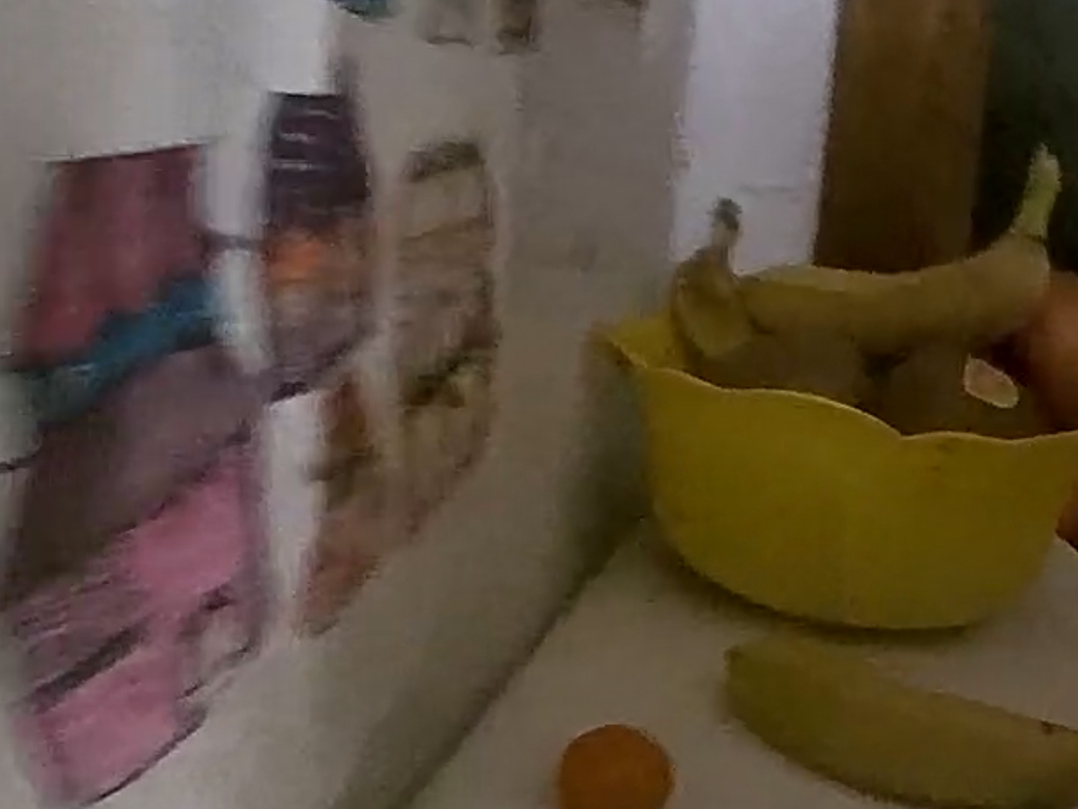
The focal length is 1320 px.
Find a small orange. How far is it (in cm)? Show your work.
Pixel: (618, 774)
Opposite edges: (556, 782), (672, 782)
Apparent size = 672 - 556 = 116 px
Real size ~ 3.2 cm
Distance = focal length * real size / apparent size = 1320 * 3.2 / 116 = 36.4 cm
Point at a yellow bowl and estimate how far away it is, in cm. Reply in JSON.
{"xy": [802, 505], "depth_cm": 45.8}
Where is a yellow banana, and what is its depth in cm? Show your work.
Pixel: (832, 711)
Opposite edges: (886, 798), (925, 688)
Apparent size = sqrt((925 - 886)**2 + (798 - 688)**2) = 117 px
Real size ~ 3.6 cm
Distance = focal length * real size / apparent size = 1320 * 3.6 / 117 = 40.6 cm
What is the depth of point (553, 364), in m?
0.457
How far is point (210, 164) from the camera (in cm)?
22.0
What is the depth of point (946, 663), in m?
0.486
